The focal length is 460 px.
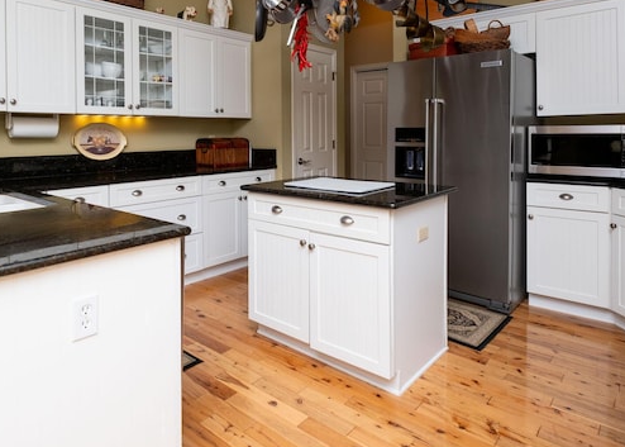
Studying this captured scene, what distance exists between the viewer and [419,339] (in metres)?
2.37

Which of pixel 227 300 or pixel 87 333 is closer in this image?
pixel 87 333

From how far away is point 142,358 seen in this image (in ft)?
4.49

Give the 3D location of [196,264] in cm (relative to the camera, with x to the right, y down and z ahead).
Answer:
(-95, 33, 383)

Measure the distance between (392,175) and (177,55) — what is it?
81.1 inches

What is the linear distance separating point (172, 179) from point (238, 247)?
0.92 meters

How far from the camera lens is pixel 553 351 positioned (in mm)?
2631

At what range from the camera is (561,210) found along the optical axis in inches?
121

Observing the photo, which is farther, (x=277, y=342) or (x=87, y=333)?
(x=277, y=342)

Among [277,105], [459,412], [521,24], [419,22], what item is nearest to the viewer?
[459,412]

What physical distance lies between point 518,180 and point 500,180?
159mm

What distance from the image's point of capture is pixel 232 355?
8.53 feet

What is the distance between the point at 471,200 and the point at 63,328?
8.91ft

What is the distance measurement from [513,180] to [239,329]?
80.0 inches

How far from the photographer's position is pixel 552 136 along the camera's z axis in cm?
311

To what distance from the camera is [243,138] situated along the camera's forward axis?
4537mm

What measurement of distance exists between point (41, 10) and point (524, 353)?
143 inches

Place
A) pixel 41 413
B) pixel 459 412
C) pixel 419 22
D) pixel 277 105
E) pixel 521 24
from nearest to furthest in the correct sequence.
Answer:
pixel 41 413 → pixel 459 412 → pixel 419 22 → pixel 521 24 → pixel 277 105

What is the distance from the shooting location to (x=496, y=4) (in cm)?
375

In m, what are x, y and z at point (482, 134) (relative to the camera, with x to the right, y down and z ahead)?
(1.15, -0.60, 3.11)

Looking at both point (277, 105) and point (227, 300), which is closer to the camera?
point (227, 300)

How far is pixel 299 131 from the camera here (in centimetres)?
463

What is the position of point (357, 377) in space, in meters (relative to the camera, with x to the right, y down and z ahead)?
(0.23, 0.77, 2.37)
